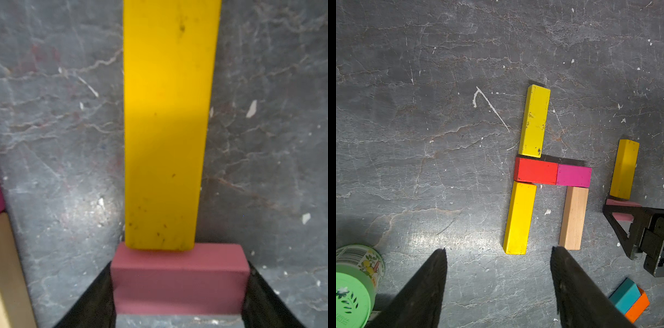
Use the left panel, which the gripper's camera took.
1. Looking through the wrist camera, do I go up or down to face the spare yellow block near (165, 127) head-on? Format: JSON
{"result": "up"}
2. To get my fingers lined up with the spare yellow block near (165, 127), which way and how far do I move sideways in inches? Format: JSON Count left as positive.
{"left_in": 0.3}
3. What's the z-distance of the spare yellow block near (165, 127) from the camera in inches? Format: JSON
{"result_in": 2.6}
